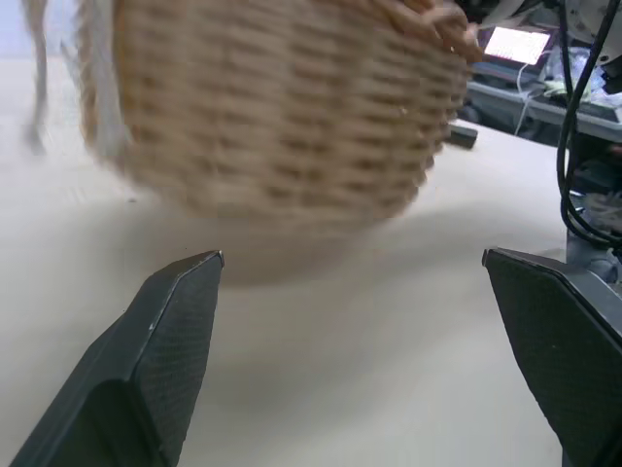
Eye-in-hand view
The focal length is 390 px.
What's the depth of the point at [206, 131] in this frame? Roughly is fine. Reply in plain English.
Looks like 16 cm.
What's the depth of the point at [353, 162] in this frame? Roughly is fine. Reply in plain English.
Looks like 18 cm.
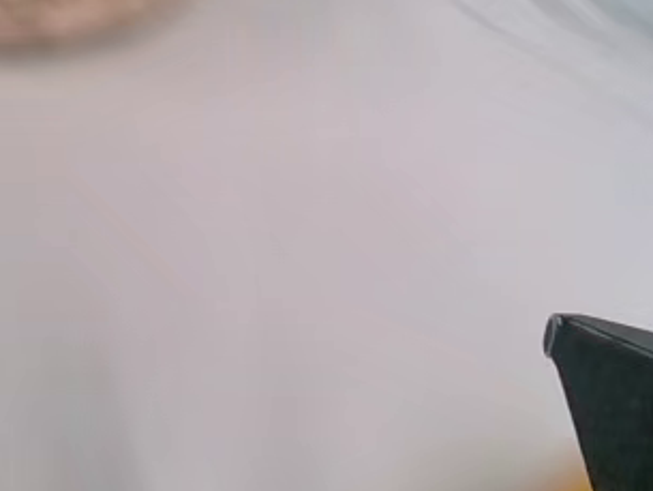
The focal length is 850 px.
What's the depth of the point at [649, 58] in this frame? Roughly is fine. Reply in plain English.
Looks like 43 cm.
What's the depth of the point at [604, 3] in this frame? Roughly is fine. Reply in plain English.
Looks like 45 cm.
